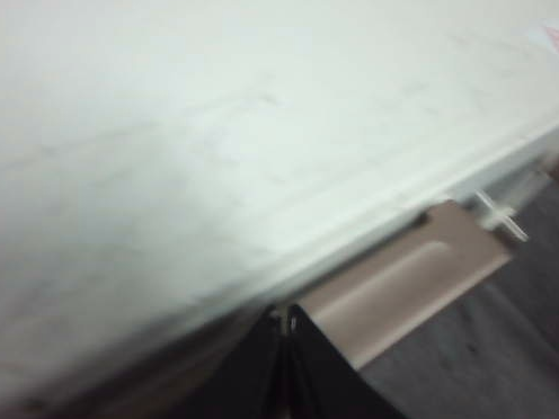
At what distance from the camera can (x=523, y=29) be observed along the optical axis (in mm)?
206

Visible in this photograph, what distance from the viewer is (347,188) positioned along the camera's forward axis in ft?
0.470

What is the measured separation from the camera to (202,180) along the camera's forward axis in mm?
136

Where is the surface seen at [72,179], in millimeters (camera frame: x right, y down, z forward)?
(-52, -7, 129)

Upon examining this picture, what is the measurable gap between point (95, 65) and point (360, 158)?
0.273ft

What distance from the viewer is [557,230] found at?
42.9 centimetres

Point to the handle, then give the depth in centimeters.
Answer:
(411, 283), 14.3 centimeters

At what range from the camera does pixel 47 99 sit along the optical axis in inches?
5.58

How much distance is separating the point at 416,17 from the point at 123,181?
5.20 inches

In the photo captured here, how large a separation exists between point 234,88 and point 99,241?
0.064 meters

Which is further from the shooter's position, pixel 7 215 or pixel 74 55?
pixel 74 55

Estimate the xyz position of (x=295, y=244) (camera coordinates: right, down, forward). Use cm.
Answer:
(0.4, 0.9, 13.2)

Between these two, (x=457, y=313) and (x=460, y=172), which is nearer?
(x=460, y=172)

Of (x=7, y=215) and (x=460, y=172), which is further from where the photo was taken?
(x=460, y=172)

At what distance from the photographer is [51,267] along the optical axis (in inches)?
4.53

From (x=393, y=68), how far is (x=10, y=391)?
0.479 feet

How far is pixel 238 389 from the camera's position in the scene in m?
0.083

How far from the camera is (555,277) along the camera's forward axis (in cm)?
39.9
